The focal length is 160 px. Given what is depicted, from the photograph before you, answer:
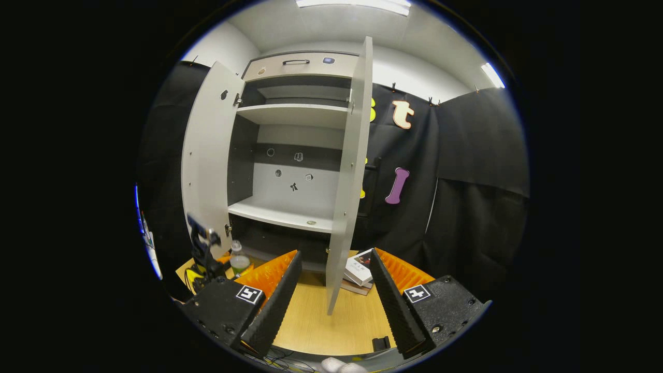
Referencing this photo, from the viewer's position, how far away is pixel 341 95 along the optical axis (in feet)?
1.826

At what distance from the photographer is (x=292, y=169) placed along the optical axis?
75.3 cm

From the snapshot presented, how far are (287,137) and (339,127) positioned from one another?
0.888ft

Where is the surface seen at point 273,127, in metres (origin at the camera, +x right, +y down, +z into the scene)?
(-0.303, -0.422, 0.694)

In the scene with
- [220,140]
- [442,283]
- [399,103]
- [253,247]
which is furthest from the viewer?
[399,103]

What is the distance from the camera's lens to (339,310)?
430mm

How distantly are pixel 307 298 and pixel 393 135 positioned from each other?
1.214 m

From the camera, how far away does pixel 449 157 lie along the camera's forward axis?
86.9 cm

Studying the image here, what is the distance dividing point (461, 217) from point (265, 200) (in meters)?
1.268

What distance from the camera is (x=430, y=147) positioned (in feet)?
3.198

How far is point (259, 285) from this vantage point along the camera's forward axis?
84 millimetres

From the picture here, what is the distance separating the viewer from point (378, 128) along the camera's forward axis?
971 mm

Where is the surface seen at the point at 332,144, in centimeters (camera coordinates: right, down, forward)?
(0.2, -29.8, 71.4)

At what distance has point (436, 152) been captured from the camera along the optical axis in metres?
0.975

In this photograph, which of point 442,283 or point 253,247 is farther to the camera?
point 253,247

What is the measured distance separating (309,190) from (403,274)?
27.94 inches

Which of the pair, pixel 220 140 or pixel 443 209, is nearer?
pixel 220 140

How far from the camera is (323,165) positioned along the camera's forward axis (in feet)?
2.439

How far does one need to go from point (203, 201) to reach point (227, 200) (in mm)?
176

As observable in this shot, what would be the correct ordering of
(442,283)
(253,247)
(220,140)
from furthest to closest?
1. (253,247)
2. (220,140)
3. (442,283)

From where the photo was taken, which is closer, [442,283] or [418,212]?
[442,283]

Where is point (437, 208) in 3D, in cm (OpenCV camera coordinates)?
(83.2, 8.5, 101.9)

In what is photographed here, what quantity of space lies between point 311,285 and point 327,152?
704mm
